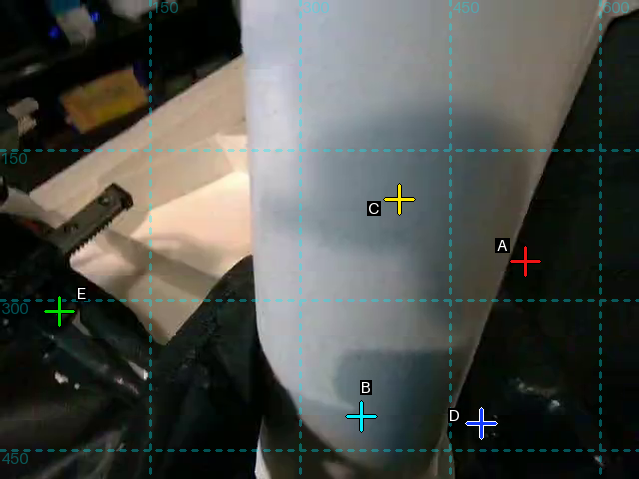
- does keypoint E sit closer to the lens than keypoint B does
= Nope
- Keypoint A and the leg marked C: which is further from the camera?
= keypoint A
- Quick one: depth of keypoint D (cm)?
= 6.9
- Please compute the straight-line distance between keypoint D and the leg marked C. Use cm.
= 4.6
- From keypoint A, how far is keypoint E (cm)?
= 25.4
